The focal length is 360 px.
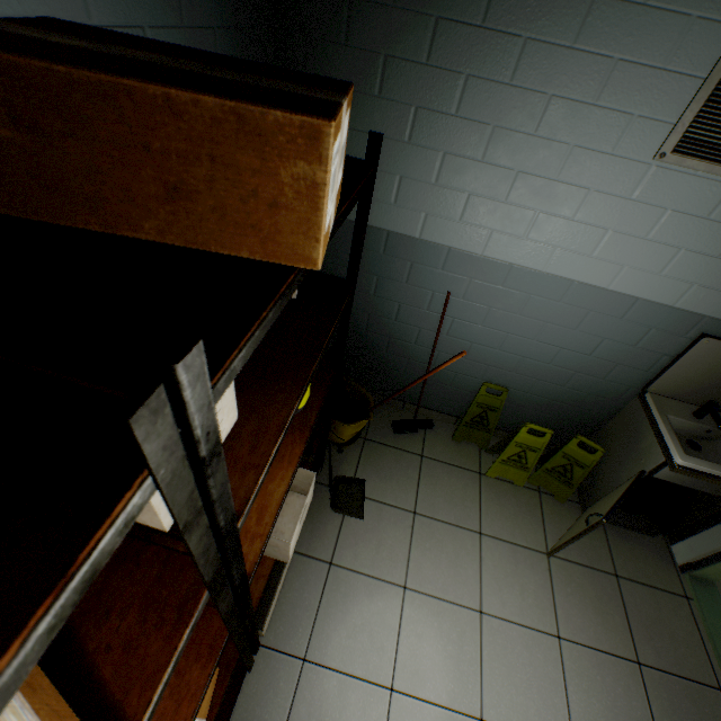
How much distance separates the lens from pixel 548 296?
233 centimetres

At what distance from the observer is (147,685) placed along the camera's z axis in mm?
628

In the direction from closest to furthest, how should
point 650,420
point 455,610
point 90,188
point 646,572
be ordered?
point 90,188 → point 455,610 → point 650,420 → point 646,572

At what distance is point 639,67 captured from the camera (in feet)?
5.10

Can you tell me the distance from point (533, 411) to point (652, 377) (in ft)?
2.74

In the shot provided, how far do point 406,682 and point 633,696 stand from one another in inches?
53.9

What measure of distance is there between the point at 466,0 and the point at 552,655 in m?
3.47

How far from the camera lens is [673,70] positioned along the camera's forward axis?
1.54m

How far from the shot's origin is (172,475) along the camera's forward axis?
17.5 inches

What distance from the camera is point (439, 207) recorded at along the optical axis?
2125 mm

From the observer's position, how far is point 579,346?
8.25ft

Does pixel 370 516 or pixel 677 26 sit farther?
pixel 370 516

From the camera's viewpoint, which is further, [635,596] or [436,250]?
[635,596]

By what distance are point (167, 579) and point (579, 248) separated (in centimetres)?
241

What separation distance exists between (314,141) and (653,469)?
2.83 meters

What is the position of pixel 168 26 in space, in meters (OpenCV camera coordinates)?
(-0.61, -1.07, 1.15)

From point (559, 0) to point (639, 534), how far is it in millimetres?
3463

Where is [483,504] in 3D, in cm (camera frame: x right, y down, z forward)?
(97, 112, 282)

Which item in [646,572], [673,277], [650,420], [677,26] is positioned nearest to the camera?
[677,26]

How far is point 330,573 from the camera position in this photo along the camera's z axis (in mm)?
2307

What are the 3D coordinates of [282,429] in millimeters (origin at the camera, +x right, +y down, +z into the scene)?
(-225, 199, 1034)

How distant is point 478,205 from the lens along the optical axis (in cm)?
207

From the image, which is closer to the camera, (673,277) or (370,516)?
(673,277)
